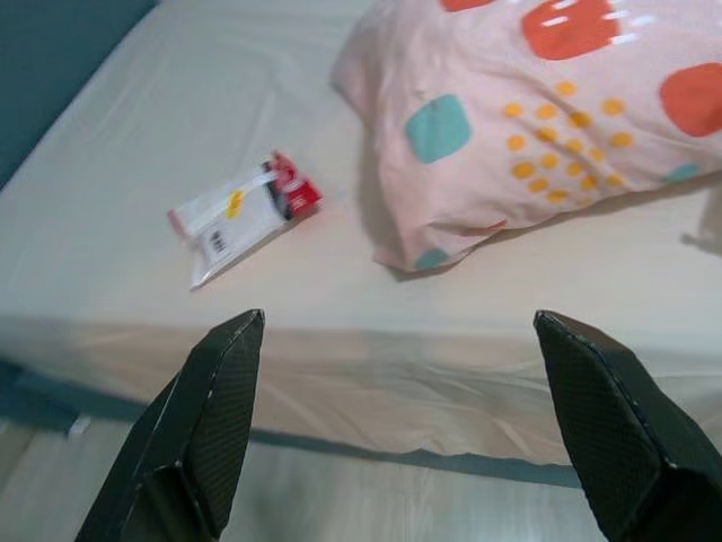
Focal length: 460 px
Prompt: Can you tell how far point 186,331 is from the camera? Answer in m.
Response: about 0.440m

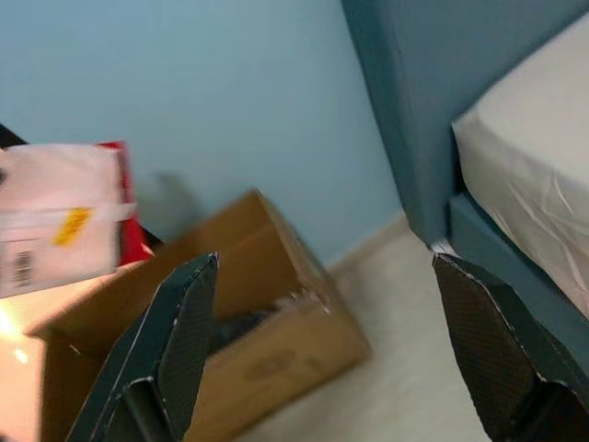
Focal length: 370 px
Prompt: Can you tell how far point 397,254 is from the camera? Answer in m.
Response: about 0.863m

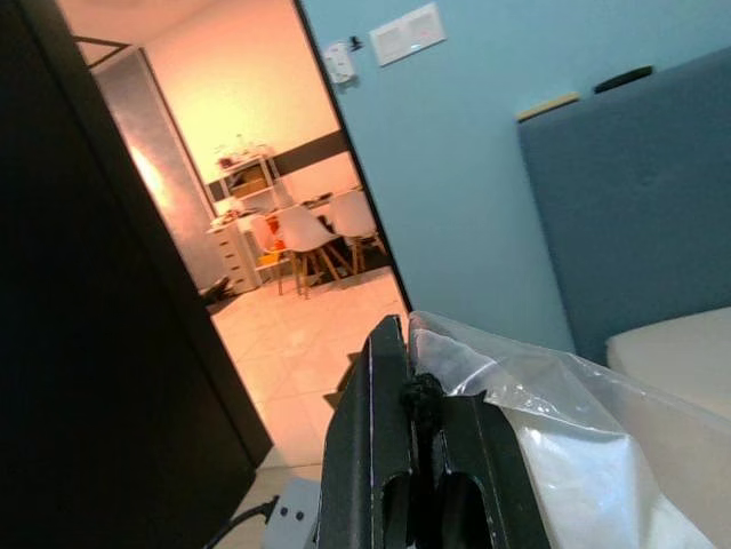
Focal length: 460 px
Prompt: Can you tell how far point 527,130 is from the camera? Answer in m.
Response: about 0.910m

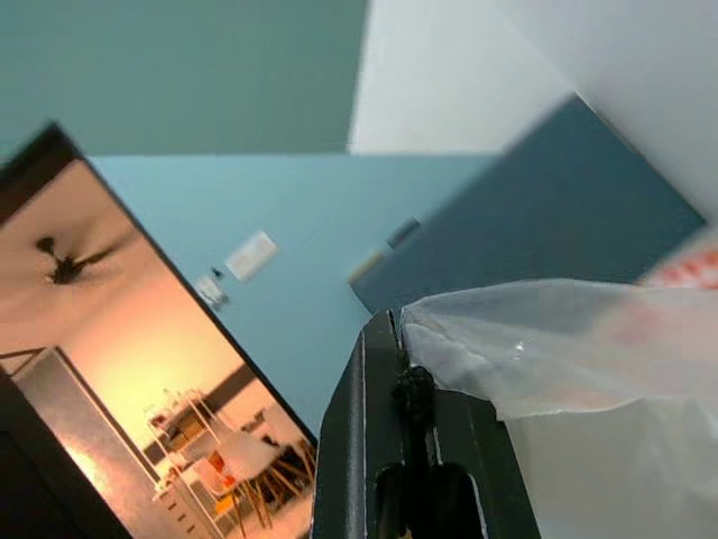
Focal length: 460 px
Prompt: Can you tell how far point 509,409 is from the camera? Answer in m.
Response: about 0.082m

